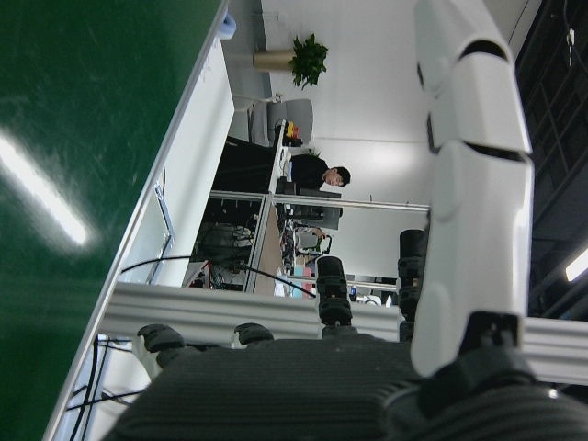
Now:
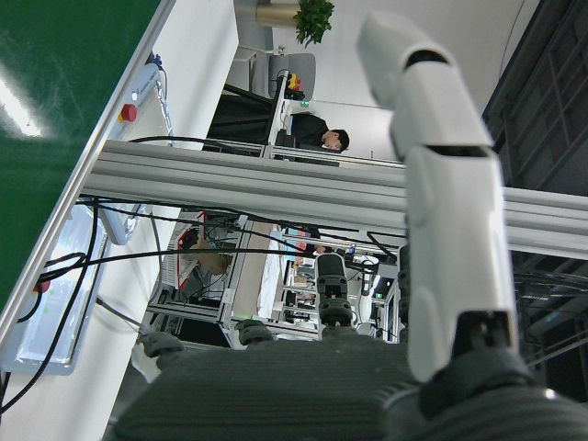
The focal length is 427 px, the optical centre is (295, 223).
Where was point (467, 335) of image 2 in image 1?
on the gripper
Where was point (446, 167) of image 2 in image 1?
moved
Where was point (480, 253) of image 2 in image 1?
moved
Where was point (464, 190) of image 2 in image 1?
moved
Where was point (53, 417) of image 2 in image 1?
out of view
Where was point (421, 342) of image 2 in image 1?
on the gripper
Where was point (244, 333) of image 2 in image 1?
on the gripper
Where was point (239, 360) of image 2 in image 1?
on the gripper
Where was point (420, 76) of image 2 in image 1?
moved
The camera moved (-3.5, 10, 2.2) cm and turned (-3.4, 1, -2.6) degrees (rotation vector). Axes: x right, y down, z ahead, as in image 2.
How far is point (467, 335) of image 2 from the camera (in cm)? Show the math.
In image 1: it moves with the camera, so can't triangulate
Depth by eye ≈ 7.2 cm
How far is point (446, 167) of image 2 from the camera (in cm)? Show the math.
In image 1: it moved, so can't triangulate
Depth by eye ≈ 8.3 cm
